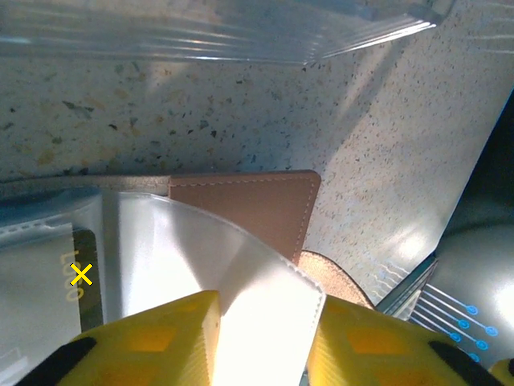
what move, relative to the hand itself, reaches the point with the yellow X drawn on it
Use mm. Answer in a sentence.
Along the gripper's own axes, the point with the yellow X drawn on it is offset from the fingertips by 45mm left, 19mm up and 9mm back.
